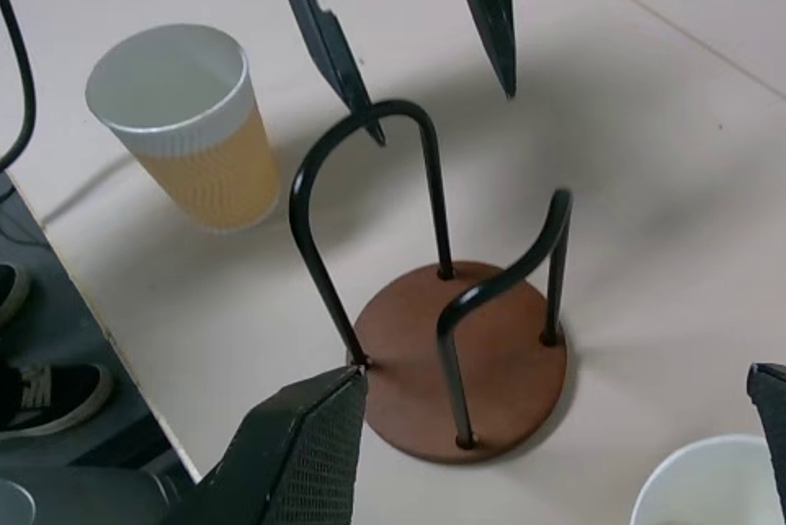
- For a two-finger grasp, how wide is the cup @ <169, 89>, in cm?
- roughly 6.5 centimeters
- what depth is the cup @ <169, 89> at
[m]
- Around 0.333 meters.
